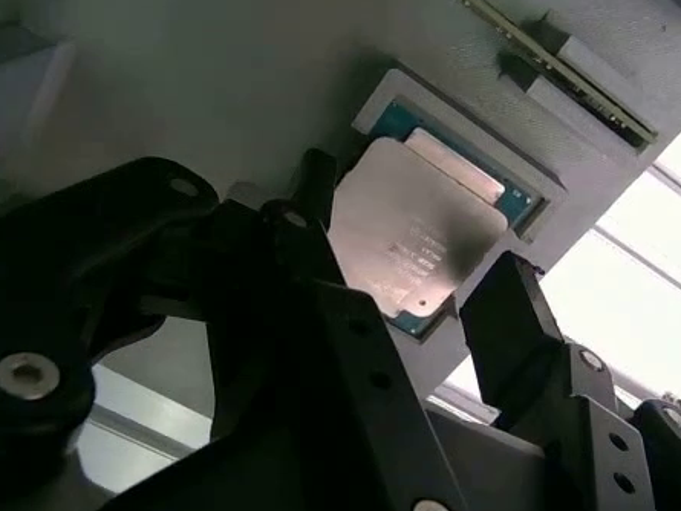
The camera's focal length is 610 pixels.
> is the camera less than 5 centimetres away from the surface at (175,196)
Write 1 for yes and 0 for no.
0
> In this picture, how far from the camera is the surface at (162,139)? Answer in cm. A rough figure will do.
about 16 centimetres
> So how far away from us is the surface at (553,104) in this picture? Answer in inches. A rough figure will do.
about 5 inches
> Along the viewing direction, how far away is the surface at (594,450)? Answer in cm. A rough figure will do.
about 8 centimetres
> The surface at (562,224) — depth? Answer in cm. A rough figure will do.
about 17 centimetres
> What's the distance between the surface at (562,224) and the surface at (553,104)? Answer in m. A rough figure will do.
about 0.05 metres
